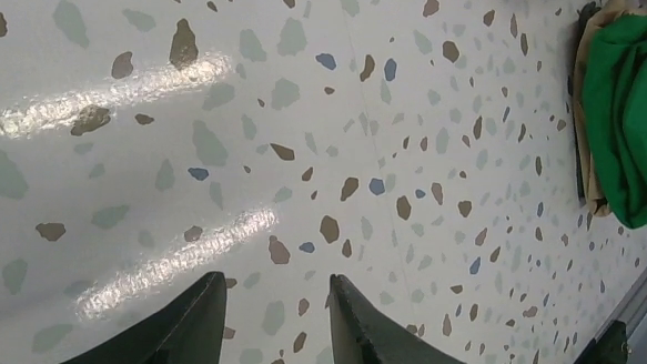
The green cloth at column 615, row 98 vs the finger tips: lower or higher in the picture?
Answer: In the picture, the green cloth at column 615, row 98 appears higher than the finger tips.
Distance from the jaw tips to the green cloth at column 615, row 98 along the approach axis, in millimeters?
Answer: 281 mm along the approach axis.
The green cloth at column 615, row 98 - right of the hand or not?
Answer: Yes
